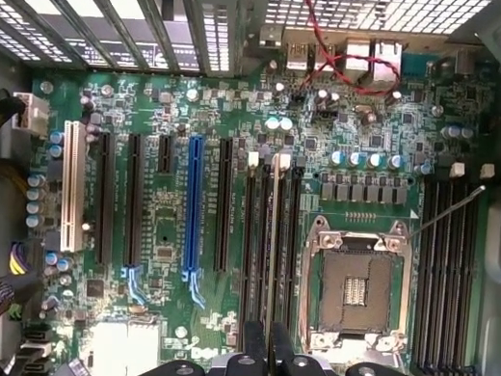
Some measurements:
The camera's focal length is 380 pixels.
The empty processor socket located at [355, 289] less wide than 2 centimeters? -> Nope
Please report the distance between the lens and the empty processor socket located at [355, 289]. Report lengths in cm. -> Roughly 26.5 centimeters.
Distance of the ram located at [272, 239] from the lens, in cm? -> 25.7 centimeters from the camera.
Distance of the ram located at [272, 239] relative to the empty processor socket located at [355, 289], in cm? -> It's about 7.0 centimeters.
